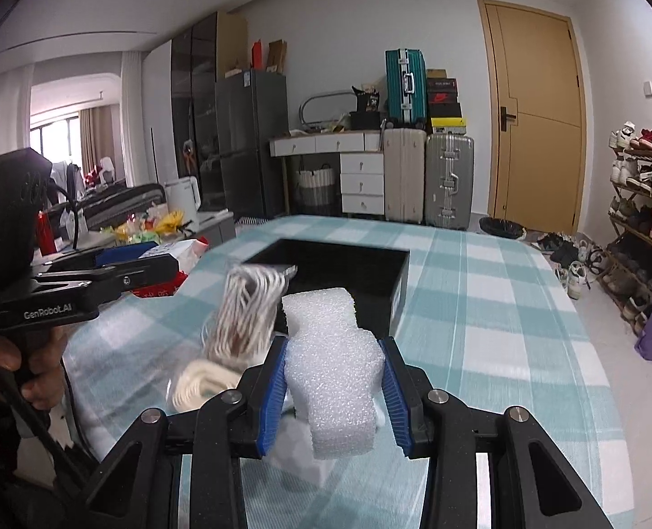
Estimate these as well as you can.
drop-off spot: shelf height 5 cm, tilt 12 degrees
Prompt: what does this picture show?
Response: a gripper pinching a chunk of white foam above a checkered tablecloth in a lived-in room.

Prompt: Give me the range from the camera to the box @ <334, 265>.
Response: 1.1 ft

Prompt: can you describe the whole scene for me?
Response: a gripper is holding a piece of white foam over a table with a checked cloth, next to a black box and some bundled cord. behind it is a home interior with a fridge, a white desk with drawers, suitcases and a wooden door. a shoe rack stands on the right, and another hand-held device is visible on the left.

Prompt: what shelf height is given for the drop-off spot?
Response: 5 cm

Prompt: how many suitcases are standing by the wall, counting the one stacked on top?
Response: three

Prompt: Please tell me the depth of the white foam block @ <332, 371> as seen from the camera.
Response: 0.3 ft

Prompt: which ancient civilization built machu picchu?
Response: the inca

